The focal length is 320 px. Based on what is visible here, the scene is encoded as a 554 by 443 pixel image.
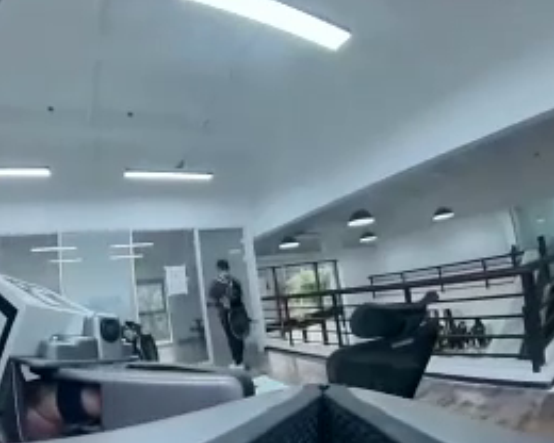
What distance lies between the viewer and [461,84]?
251.7 cm

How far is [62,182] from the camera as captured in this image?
15.086ft

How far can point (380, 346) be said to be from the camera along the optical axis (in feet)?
3.37

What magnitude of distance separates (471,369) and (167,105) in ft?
15.80

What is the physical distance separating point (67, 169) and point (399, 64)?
491.8 cm

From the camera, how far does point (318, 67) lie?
3.67 metres

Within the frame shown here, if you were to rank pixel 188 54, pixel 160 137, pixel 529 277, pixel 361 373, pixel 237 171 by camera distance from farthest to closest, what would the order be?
pixel 237 171 > pixel 160 137 > pixel 188 54 > pixel 529 277 > pixel 361 373

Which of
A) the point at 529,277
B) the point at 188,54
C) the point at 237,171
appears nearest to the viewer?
the point at 529,277

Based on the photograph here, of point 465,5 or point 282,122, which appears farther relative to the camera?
point 282,122

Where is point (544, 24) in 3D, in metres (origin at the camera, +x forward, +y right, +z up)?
(1.787, 2.080, 1.631)

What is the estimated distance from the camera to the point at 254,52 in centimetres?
336.9

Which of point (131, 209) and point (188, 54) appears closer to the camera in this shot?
point (188, 54)

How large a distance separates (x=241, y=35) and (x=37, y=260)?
4.17 meters

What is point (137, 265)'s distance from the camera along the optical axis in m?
5.00

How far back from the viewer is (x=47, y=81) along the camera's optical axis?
128.65 inches

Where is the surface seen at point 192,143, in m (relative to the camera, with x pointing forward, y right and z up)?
(5.257, -1.412, 1.285)

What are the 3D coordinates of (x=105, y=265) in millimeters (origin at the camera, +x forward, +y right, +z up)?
(4740, -2660, -658)

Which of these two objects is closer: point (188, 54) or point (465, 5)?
point (465, 5)

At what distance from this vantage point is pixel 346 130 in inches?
153.62

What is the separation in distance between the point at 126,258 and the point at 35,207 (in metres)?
1.59

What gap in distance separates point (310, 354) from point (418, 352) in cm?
384.8

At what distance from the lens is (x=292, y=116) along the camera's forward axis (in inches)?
188.81

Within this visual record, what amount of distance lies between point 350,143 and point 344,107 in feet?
1.64
